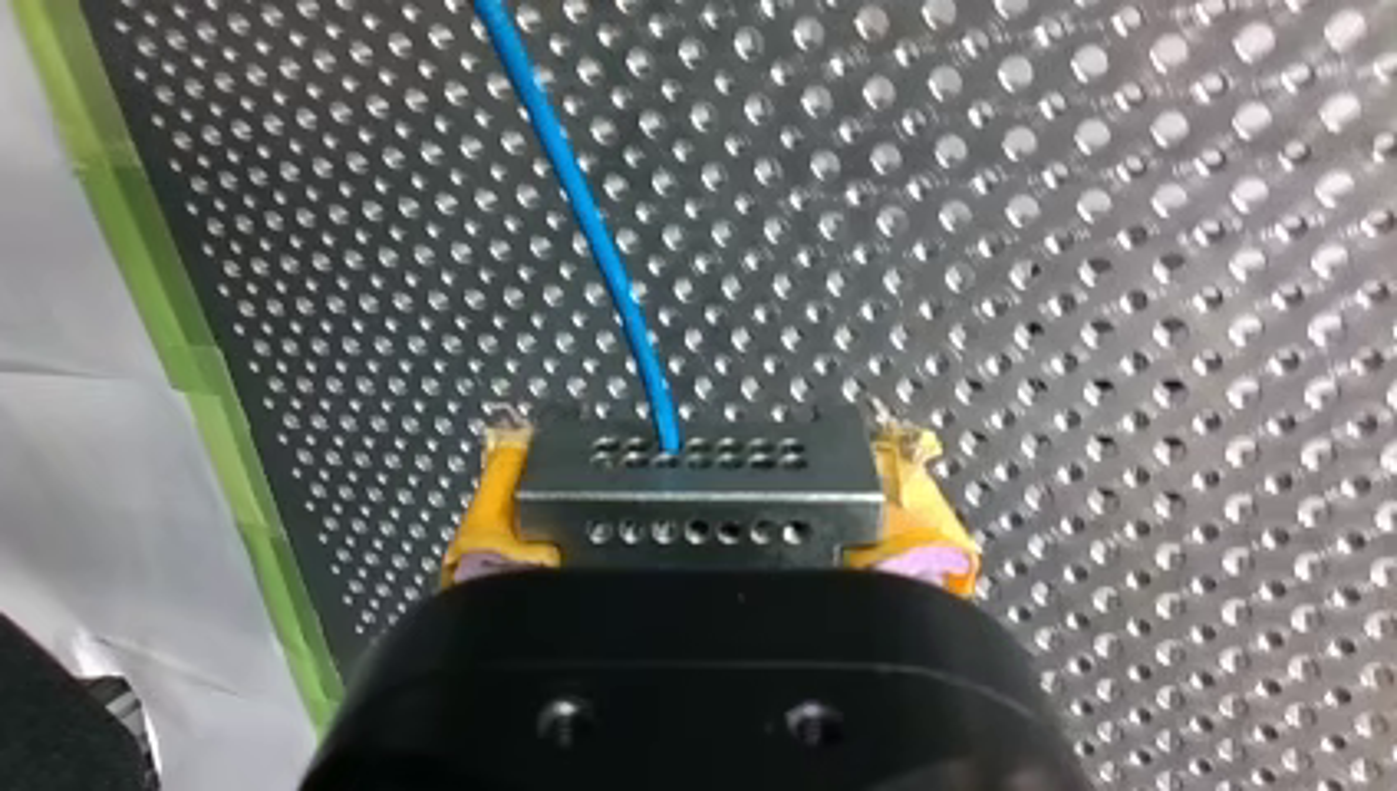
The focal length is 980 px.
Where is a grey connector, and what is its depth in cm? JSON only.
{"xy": [693, 502], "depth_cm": 11.2}
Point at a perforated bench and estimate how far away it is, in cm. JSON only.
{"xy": [1072, 248], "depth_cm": 29.8}
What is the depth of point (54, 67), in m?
0.463
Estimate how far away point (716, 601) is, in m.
0.085
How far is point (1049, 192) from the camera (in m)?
0.294
